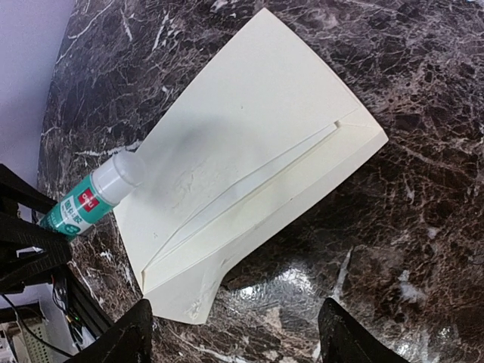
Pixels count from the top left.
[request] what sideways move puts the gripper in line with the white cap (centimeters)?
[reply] For the white cap: 5.8cm left.
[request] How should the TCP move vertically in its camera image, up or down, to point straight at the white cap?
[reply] Camera frame says up.
